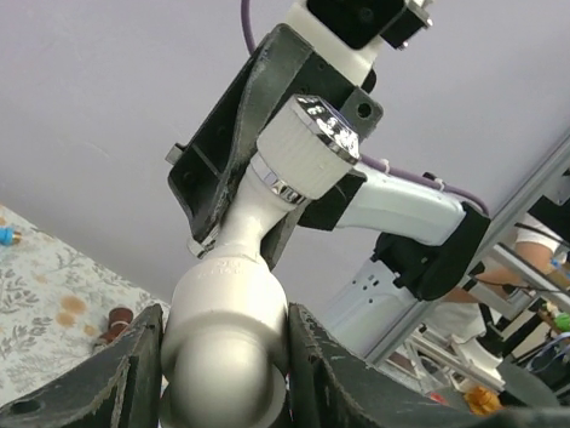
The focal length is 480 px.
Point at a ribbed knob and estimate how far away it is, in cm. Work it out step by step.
Position in the image: (309, 146)
Opposite edges: (277, 114), (340, 177)
Span in the image = √((340 - 277)² + (177 - 114)²) = 89 px
Actual span ≈ 3.5 cm
Distance = focal length · actual span / span in the image = 480 · 3.5 / 89 = 18.9 cm
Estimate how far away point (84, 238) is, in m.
0.91
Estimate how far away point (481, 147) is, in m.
0.78
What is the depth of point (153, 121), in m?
0.81
